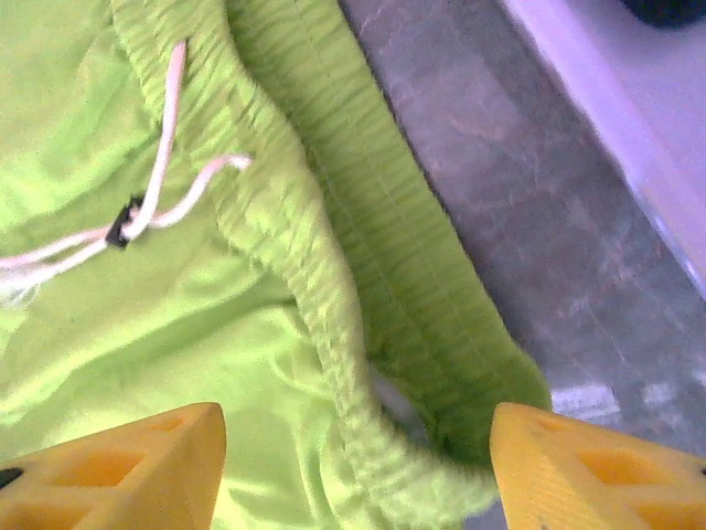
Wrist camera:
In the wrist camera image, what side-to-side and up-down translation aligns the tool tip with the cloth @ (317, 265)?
Getting the TCP in line with the cloth takes 1.4 centimetres left and 0.8 centimetres up.
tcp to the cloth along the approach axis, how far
Moving straight along its axis, the tool tip reaches the level of the cloth after 6.1 centimetres.
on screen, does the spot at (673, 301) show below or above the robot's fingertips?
In the photo, the spot at (673, 301) is above the robot's fingertips.
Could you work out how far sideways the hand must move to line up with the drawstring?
In the left-right direction, the drawstring is displaced from the claw by 17.4 centimetres left.
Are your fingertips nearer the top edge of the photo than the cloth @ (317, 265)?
No.
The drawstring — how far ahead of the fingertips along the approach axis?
The drawstring lies ahead of the gripper tips, along the gripper axis, by 12.8 centimetres.
